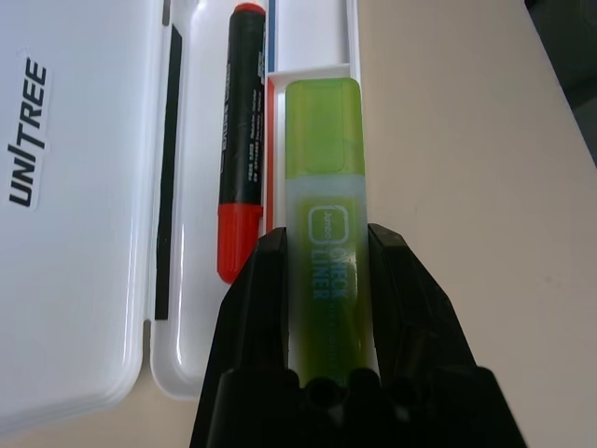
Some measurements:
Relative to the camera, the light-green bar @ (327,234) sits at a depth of 10 cm.
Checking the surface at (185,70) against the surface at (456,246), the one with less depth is the surface at (456,246).
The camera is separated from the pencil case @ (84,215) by 14 cm.
